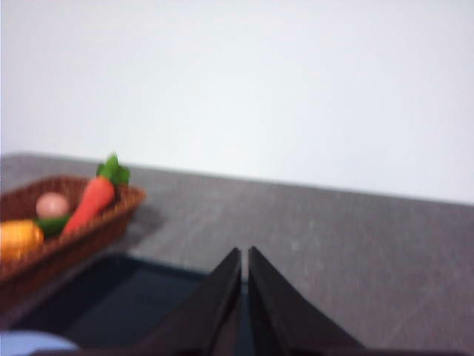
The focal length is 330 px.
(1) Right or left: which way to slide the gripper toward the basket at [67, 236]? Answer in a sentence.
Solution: Relative to the gripper, the basket at [67, 236] is on the left.
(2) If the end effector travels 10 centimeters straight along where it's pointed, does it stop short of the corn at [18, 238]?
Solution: yes
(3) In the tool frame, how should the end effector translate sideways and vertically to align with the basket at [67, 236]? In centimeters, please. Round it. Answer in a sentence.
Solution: The in-plane displacement from the gripper axis to the basket at [67, 236] amounts to 20 centimeters left and 13 centimeters down.
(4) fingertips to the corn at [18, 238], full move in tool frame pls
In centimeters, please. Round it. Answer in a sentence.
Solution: Using the gripper's own axes, the move from the fingertips to the corn at [18, 238] is 27 centimeters left, 15 centimeters down and 25 centimeters forward.
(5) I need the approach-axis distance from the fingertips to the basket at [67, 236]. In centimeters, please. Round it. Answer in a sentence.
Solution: The basket at [67, 236] lies ahead of the gripper tips, along the gripper axis, by 23 centimeters.
